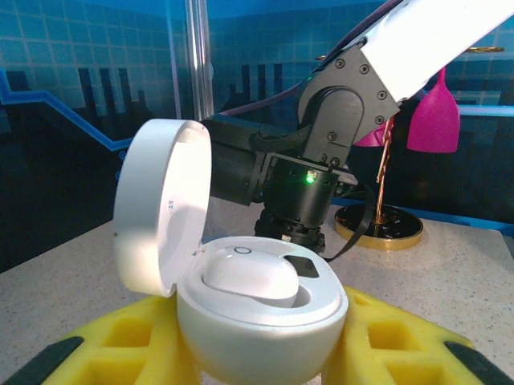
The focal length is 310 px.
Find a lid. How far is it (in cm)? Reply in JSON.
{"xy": [156, 208], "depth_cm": 5.6}
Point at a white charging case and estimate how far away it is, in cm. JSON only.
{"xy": [261, 321], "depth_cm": 5.5}
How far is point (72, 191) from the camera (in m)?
0.565
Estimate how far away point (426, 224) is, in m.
0.596
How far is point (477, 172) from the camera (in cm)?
60.8
